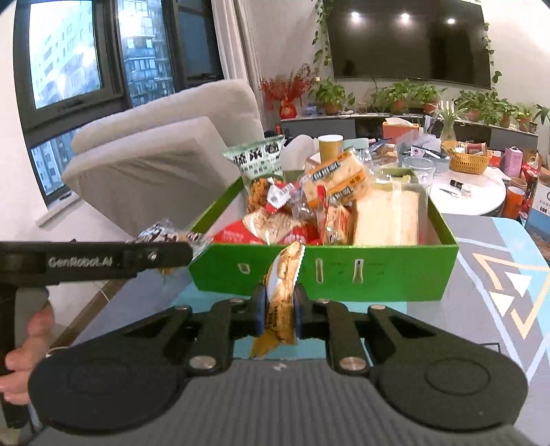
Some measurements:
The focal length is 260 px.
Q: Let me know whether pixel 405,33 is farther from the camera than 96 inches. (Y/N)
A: N
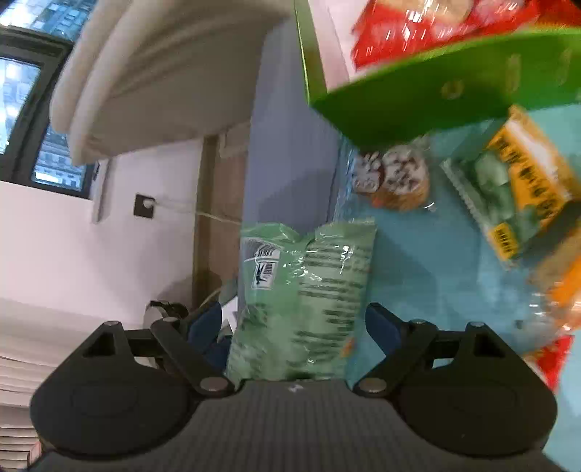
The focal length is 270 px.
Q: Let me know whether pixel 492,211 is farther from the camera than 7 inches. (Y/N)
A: N
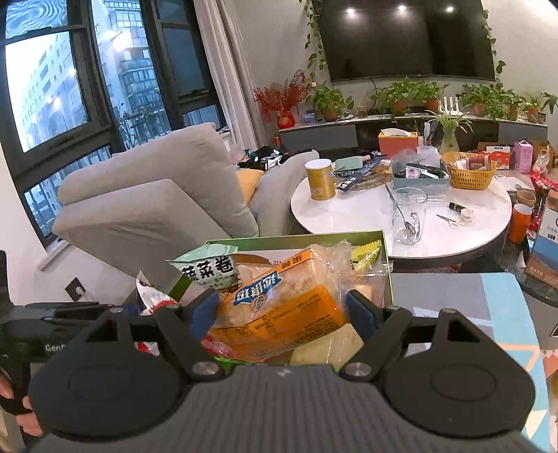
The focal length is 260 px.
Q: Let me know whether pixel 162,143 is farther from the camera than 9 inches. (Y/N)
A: Y
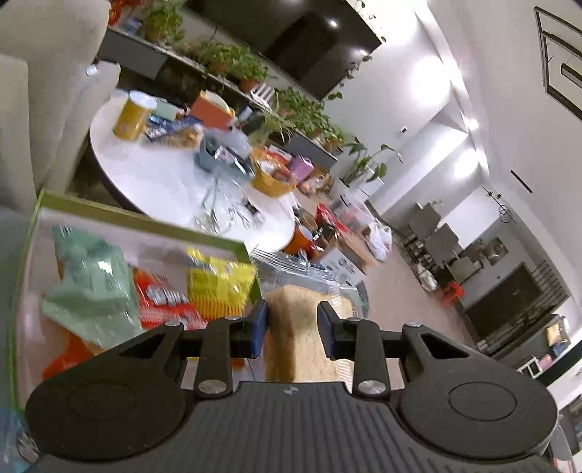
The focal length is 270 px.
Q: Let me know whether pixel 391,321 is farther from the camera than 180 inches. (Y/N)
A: N
